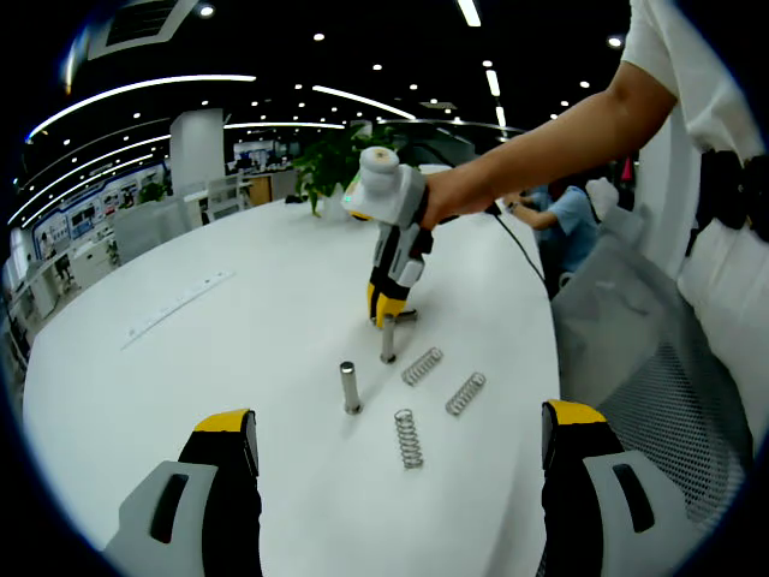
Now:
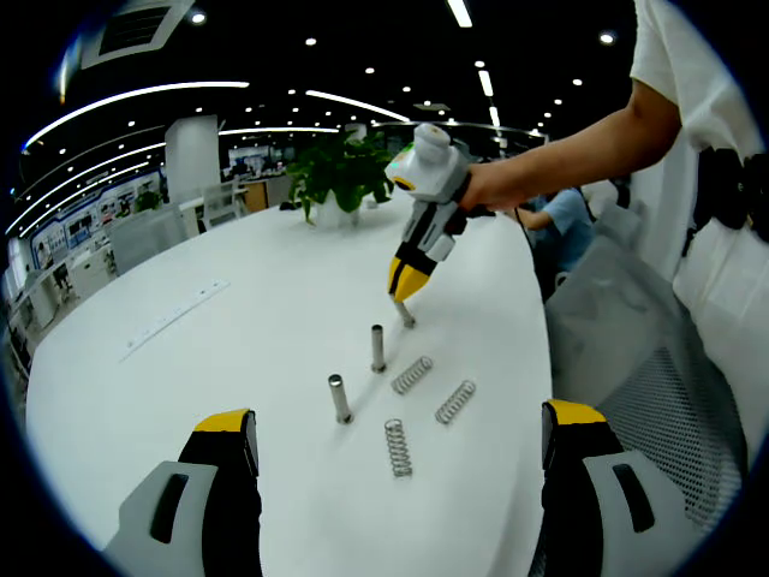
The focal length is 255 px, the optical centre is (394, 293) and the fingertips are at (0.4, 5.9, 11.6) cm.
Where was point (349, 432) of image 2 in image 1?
[357, 422]
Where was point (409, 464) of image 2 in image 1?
[419, 456]
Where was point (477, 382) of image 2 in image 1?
[487, 375]
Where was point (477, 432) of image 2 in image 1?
[484, 426]
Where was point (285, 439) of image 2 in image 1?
[291, 430]
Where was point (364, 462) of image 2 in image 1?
[373, 453]
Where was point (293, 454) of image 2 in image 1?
[299, 446]
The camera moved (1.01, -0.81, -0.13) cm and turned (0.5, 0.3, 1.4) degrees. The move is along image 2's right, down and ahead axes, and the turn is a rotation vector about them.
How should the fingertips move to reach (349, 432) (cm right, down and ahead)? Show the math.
Match in image 1: (357, 422)
Lens distortion: too large to triangulate
Estimated depth ≈ 20.7 cm
Right of the camera ≈ -4.2 cm
Down from the camera ≈ 12.7 cm
From the fingertips = (right, down, depth) − fingertips = (-4.2, 12.7, 20.7) − (0.4, 5.9, 11.6) = (-4.6, 6.8, 9.1) cm
Between the fingers? no
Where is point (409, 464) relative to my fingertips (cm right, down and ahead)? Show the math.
Match in image 1: (419, 456)
Lens distortion: too large to triangulate
Estimated depth ≈ 17.9 cm
Right of the camera ≈ 1.2 cm
Down from the camera ≈ 14.4 cm
From the fingertips = (right, down, depth) − fingertips = (1.2, 14.4, 17.9) − (0.4, 5.9, 11.6) = (0.8, 8.5, 6.3) cm
Between the fingers? no
